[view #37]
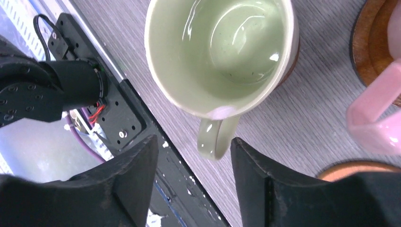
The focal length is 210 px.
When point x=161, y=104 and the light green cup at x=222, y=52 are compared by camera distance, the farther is point x=161, y=104.
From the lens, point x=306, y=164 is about 19.5 centimetres away.
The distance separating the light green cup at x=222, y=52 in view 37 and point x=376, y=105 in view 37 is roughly 12.5 centimetres.
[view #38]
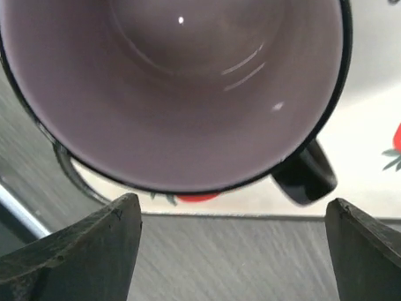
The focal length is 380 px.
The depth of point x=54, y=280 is 8.4 centimetres.
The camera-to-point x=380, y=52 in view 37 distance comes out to 14.4 centimetres.
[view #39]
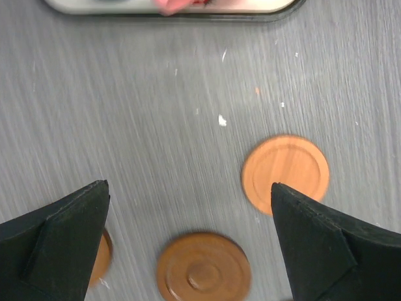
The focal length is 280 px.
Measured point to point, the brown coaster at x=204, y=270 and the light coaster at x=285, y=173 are 14.4 centimetres apart.
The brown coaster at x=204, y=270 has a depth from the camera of 31.8 centimetres.
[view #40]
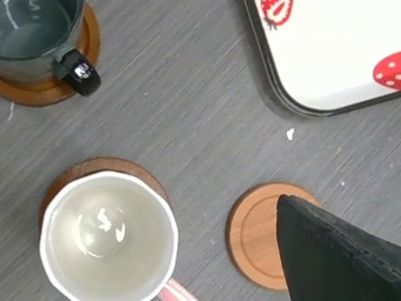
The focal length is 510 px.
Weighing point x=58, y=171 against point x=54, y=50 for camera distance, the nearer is point x=54, y=50.
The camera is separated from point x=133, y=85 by 43.4 centimetres.
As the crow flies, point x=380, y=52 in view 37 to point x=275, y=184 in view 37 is 14.8 centimetres.
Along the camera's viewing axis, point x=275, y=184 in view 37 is 6.5 centimetres out.
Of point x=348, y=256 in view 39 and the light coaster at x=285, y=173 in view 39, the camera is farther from the light coaster at x=285, y=173 in view 39.
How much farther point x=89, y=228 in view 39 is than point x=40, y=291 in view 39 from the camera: 3.9 centimetres.
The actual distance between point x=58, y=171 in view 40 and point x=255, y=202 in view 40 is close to 16.8 centimetres.
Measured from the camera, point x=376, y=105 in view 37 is 10.9 centimetres away.
